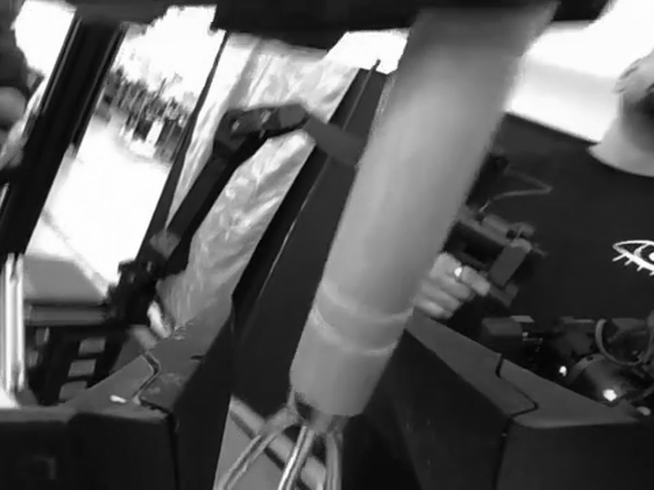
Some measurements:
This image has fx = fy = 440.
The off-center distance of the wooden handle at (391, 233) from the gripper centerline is 0.010 meters to the right.
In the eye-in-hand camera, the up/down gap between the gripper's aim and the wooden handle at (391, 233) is 0.034 meters up.
